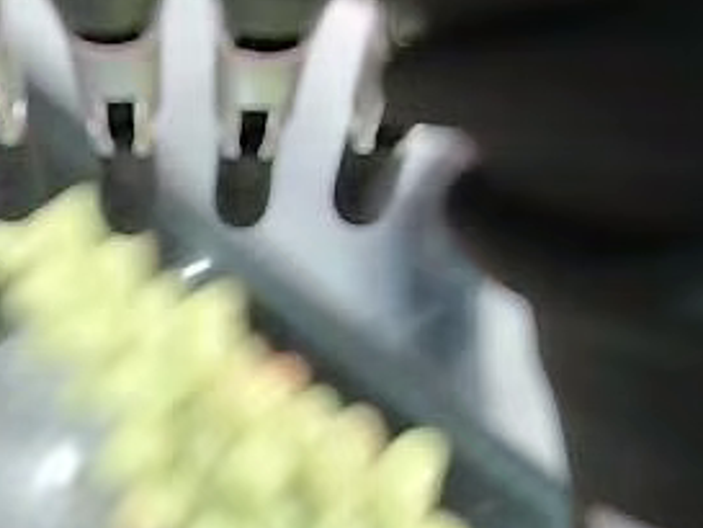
Question: Give me the depth of the spot at (397, 336). Tell me briefly.
Answer: Roughly 438 mm from the viewpoint.

Question: Which is farther away in this picture, the spot at (42, 513) or the spot at (575, 392)? Answer in a sentence.
Answer: The more distant is the spot at (42, 513).

Question: Let me know the depth of the spot at (294, 318). Answer in a sentence.
Answer: Its depth is about 412 mm.

Question: From where the camera sits, does the spot at (372, 166) lie nearer than the spot at (196, 83)? Reply YES or NO.
Answer: YES

